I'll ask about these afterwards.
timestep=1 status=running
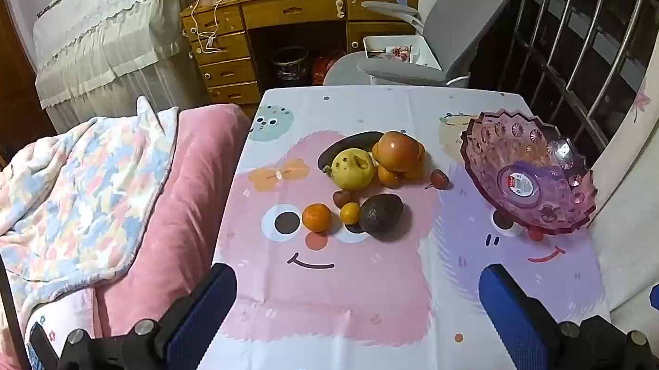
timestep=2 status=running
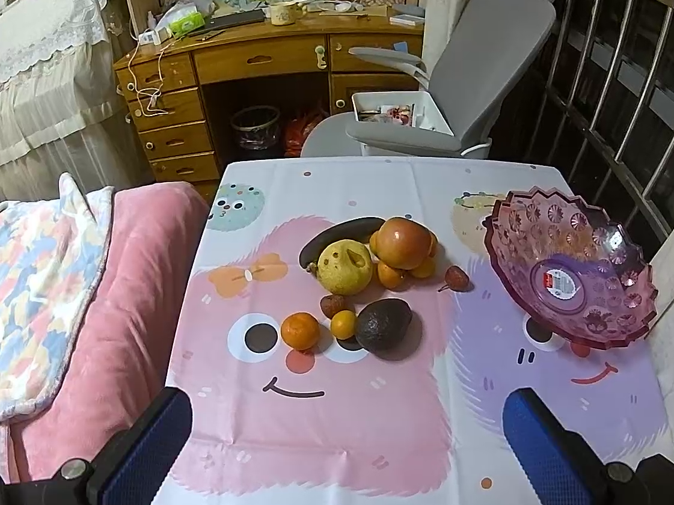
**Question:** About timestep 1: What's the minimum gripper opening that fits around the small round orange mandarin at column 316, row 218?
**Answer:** 4.9 centimetres

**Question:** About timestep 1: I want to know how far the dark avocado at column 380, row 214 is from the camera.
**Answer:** The depth is 40.3 centimetres.

